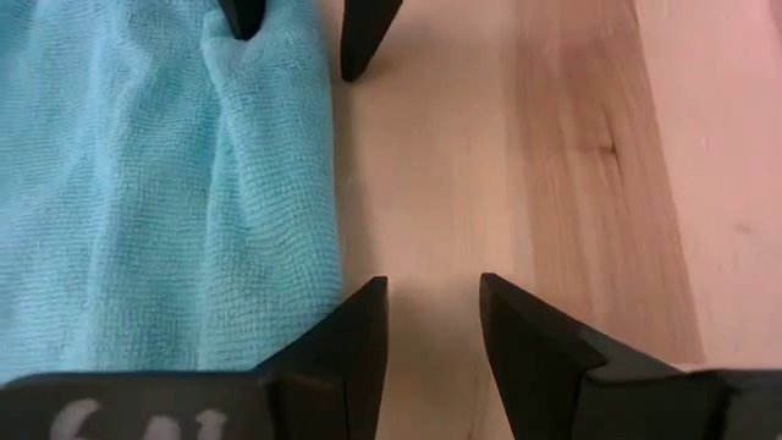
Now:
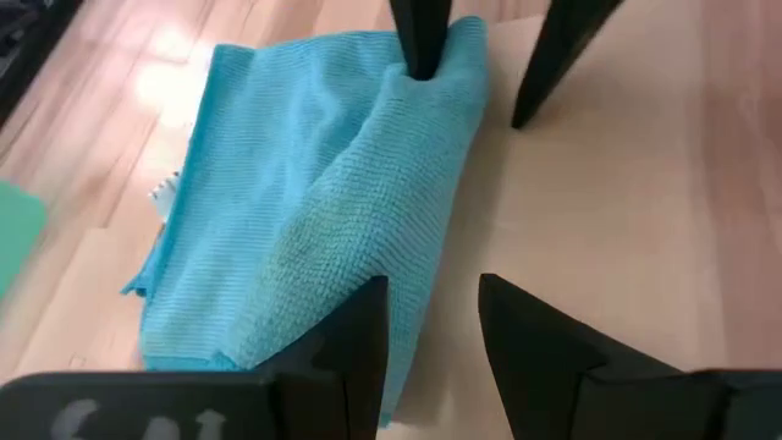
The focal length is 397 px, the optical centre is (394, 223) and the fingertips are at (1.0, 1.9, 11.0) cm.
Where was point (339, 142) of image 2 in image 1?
[153, 104]
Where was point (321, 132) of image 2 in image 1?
[131, 94]
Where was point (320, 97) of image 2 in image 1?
[124, 50]
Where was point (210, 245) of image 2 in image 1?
[4, 241]
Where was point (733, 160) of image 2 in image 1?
[541, 106]
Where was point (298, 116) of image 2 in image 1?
[100, 76]
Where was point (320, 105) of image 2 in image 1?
[125, 61]
